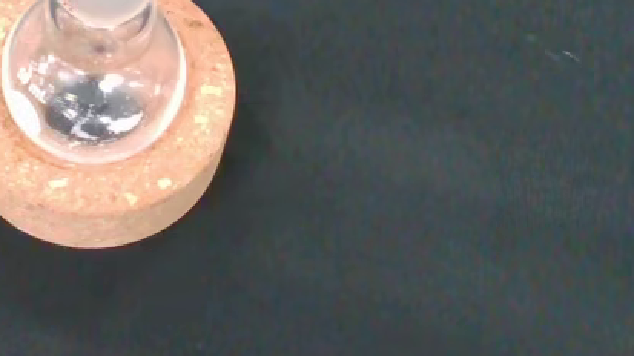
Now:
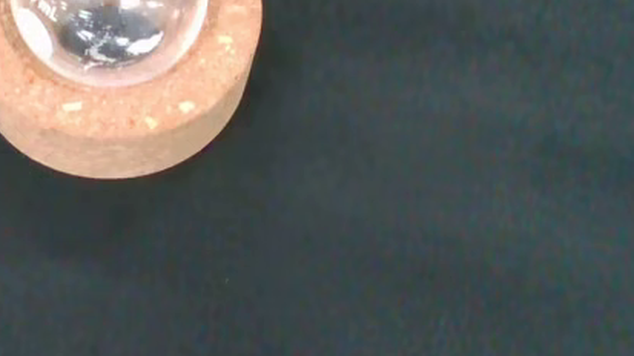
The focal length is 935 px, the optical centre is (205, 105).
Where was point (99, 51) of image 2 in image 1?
[82, 128]
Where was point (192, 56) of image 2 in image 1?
[170, 134]
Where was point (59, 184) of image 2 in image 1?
[43, 253]
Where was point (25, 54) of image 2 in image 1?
[14, 133]
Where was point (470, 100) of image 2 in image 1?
[429, 173]
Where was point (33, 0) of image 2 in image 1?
[23, 83]
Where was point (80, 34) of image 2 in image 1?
[66, 113]
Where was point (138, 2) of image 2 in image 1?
[121, 83]
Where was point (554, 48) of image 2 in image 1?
[507, 124]
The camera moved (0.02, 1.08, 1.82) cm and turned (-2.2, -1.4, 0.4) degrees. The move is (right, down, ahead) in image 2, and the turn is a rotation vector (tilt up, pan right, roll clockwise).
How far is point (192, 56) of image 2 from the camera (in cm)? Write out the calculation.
Match in image 1: (170, 134)
Lens distortion: small
With the camera's turn undone = (170, 134) rotated by (2.2, 1.4, -0.4) degrees = (193, 98)
Parallax in y = 98 − 56 = 42 px
Pixels from centre = 98 − 105 = -7 px
Depth = (focal length × move down − pixels from centre × move ahead) ÷ parallax = (935 × 1.08 − (-7) × 1.82) ÷ 42 = (1009.8 − (-12.74)) ÷ 42 = 1022.54 ÷ 42 = 24.3 cm
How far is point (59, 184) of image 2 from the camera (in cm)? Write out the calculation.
Match in image 1: (43, 253)
Lens distortion: small
With the camera's turn undone = (43, 253) rotated by (2.2, 1.4, -0.4) degrees = (68, 217)
Parallax in y = 217 − 184 = 33 px
Pixels from centre = 217 − 105 = 112 px
Depth = (focal length × move down − pixels from centre × move ahead) ÷ parallax = (935 × 1.08 − 112 × 1.82) ÷ 33 = (1009.8 − 203.84) ÷ 33 = 805.96 ÷ 33 = 24.4 cm
